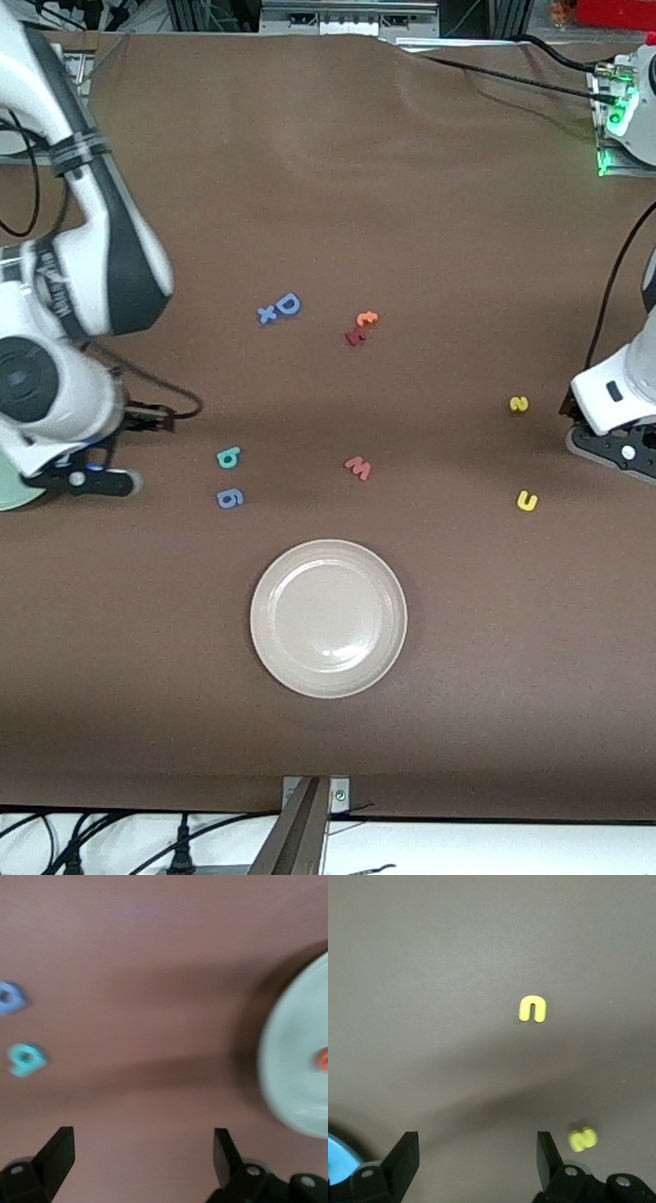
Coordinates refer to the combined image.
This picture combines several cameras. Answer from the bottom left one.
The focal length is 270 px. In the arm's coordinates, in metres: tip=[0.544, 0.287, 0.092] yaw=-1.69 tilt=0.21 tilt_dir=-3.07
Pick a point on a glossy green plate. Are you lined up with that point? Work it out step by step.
Glossy green plate: at (305, 1046)
Spot straight below the gripper: (147, 1069)
Gap right in the picture ≈ 0.150 m
Gap up in the picture ≈ 0.023 m
Picture right, in the arm's axes = (cos(yaw), sin(yaw)) = (cos(-1.69), sin(-1.69)) = (-0.119, -0.993)
Picture up, in the arm's axes = (-sin(yaw), cos(yaw)) = (0.993, -0.119)
Move = gap right · picture right + gap up · picture up = 0.150 · (-0.119, -0.993) + 0.023 · (0.993, -0.119) = (0.005, -0.152) m
Target = tip + move = (0.544, 0.287) + (0.005, -0.152) = (0.549, 0.135) m
Distance to move = √(0.005² + (-0.152)²) = 0.152 m
Lined up (within 0.02 m)? 0.152 ≥ 0.02, so no
